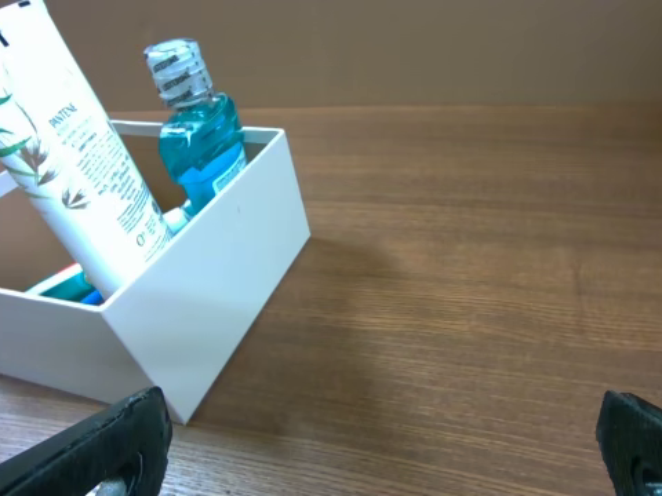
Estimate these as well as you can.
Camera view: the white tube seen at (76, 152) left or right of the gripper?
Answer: Left
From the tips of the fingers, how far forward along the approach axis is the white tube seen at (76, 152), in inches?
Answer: 4.9 inches
